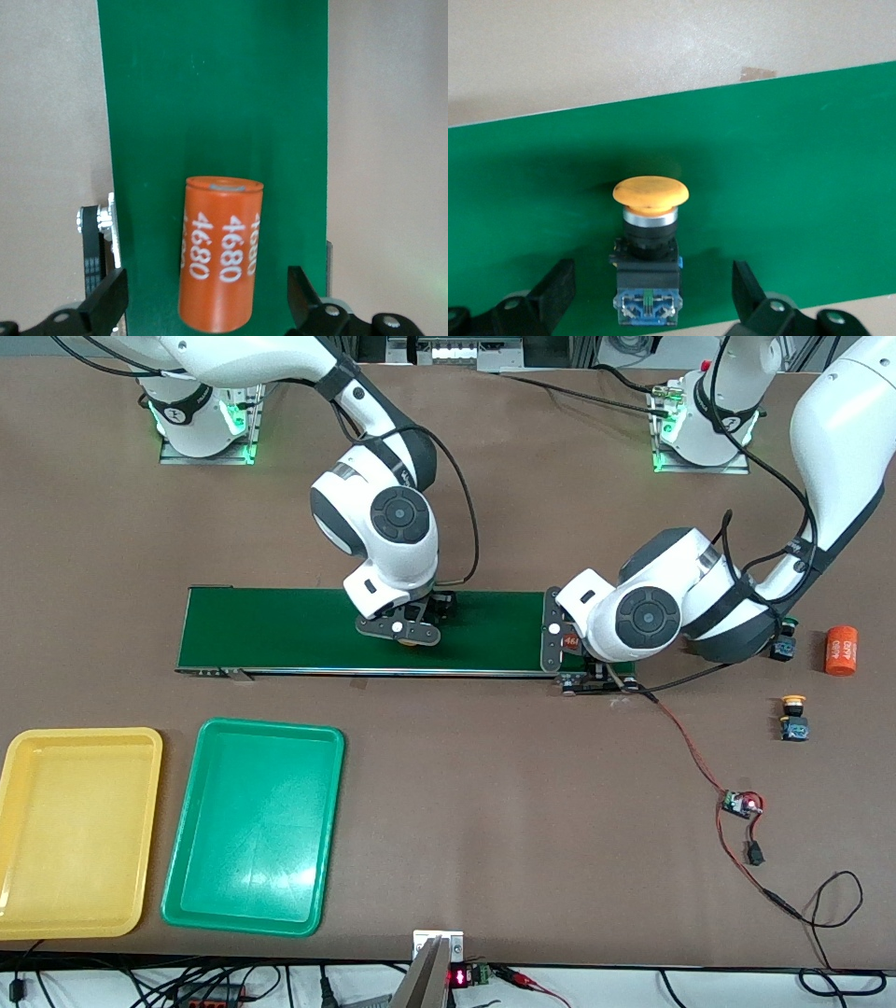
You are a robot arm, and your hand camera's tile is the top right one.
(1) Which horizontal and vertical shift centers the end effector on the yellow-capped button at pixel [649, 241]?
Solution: left: 0.002 m / up: 0.027 m
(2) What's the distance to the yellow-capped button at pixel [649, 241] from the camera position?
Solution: 0.133 m
